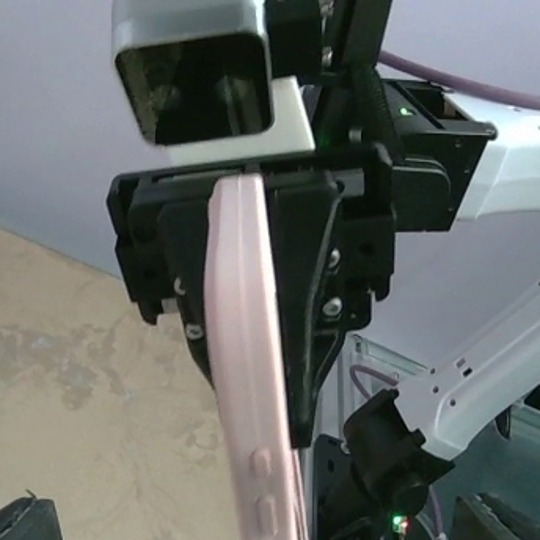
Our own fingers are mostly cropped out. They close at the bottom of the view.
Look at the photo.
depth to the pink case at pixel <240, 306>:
4.3 inches
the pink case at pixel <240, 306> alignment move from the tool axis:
left: 0.1 inches; up: 1.0 inches
